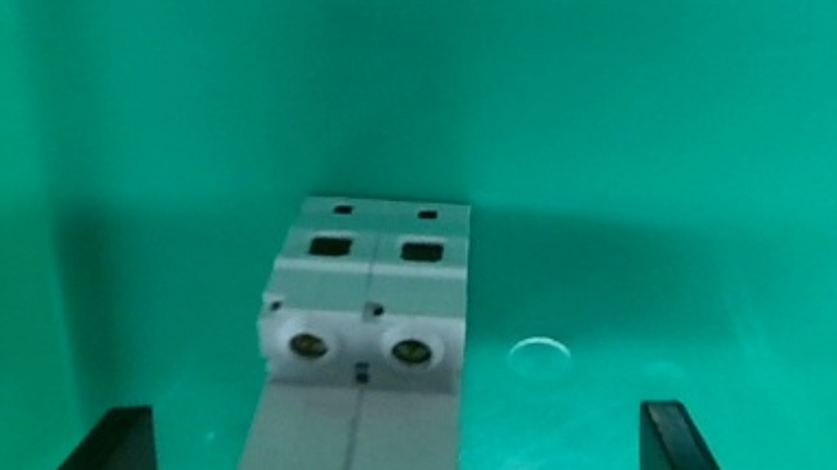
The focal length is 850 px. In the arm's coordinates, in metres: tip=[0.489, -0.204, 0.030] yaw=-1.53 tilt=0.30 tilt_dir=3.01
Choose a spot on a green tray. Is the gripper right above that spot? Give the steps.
Green tray: pixel (731, 22)
Where the gripper would land: (397, 420)
Error right in the picture: about 0.063 m
Error up in the picture: about 0.071 m
Picture right, in the arm's axes = (cos(yaw), sin(yaw)) = (cos(-1.53), sin(-1.53)) = (0.041, -0.999)
Picture up, in the arm's axes = (-sin(yaw), cos(yaw)) = (0.999, 0.041)
Move = error right * picture right + error up * picture up = 0.063 * (0.041, -0.999) + 0.071 * (0.999, 0.041) = (0.074, -0.060) m
Target = tip + move = (0.489, -0.204) + (0.074, -0.060) = (0.563, -0.264) m
Distance to move = sqrt(0.074^2 + (-0.060)^2) = 0.095 m
Lined up (within 0.02 m)? 0.095 >= 0.02, so no
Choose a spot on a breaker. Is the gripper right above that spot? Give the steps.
Breaker: pixel (361, 339)
Where the gripper would land: (397, 420)
Error right in the picture: about -0.004 m
Error up in the picture: about 0.026 m
Picture right, in the arm's axes = (cos(yaw), sin(yaw)) = (cos(-1.53), sin(-1.53)) = (0.041, -0.999)
Picture up, in the arm's axes = (-sin(yaw), cos(yaw)) = (0.999, 0.041)
Move = error right * picture right + error up * picture up = -0.004 * (0.041, -0.999) + 0.026 * (0.999, 0.041) = (0.026, 0.005) m
Target = tip + move = (0.489, -0.204) + (0.026, 0.005) = (0.515, -0.199) m
Distance to move = sqrt(0.026^2 + 0.005^2) = 0.026 m
Lined up (within 0.02 m)? 0.026 >= 0.02, so no
